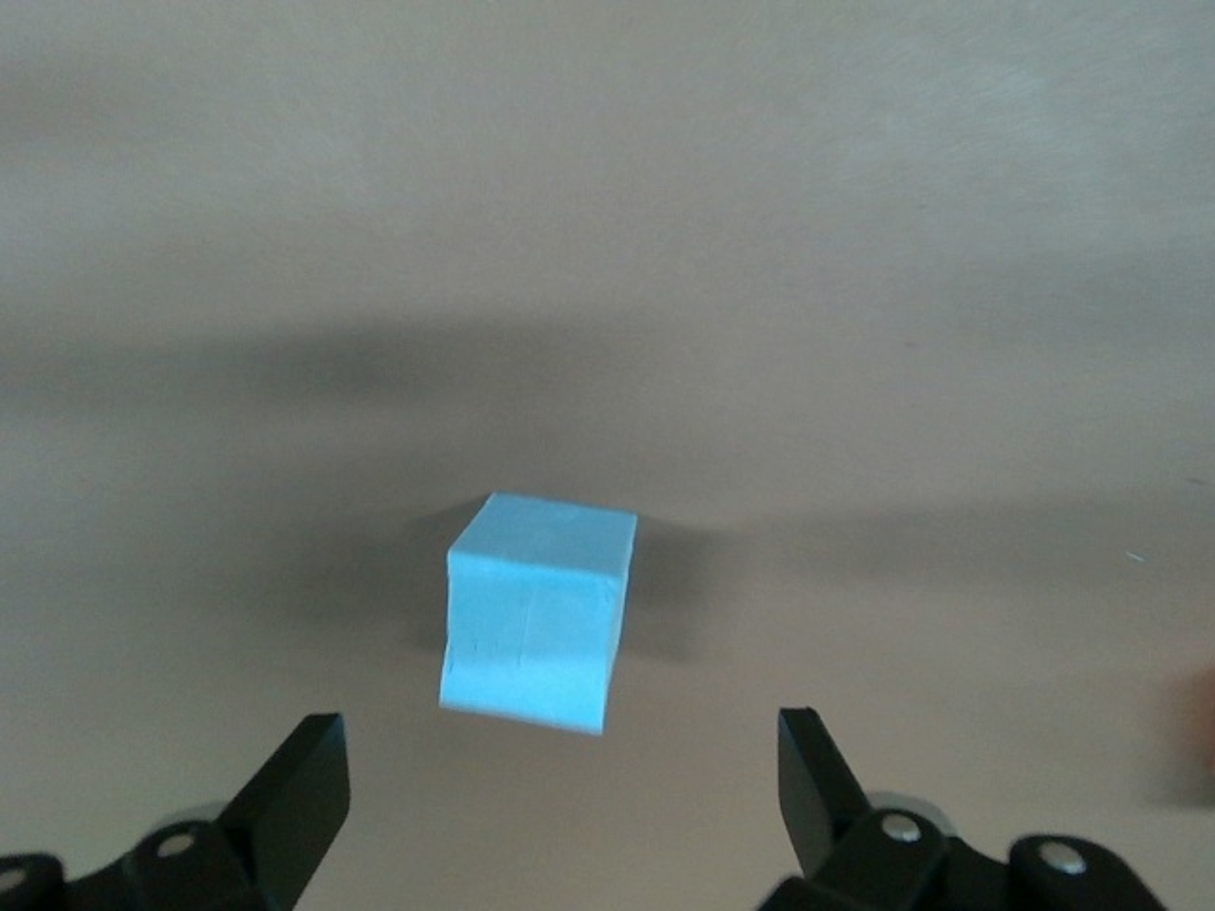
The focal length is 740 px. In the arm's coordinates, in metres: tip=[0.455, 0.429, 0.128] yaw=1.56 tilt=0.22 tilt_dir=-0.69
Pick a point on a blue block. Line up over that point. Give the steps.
Blue block: pixel (538, 612)
Where the gripper would land: (602, 598)
Error right in the picture ≈ -0.020 m
Error up in the picture ≈ -0.005 m
Picture right, in the arm's axes = (cos(yaw), sin(yaw)) = (cos(1.56), sin(1.56)) = (0.011, 1.000)
Picture up, in the arm's axes = (-sin(yaw), cos(yaw)) = (-1.000, 0.011)
Move = error right × picture right + error up × picture up = -0.020 × (0.011, 1.000) + (-0.005) × (-1.000, 0.011) = (0.005, -0.020) m
New position = tip + move = (0.455, 0.429) + (0.005, -0.020) = (0.460, 0.409) m
Length of the move = √(0.005² + (-0.020)²) = 0.021 m
Lined up before moving (within 0.02 m)? 0.021 ≥ 0.02, so no
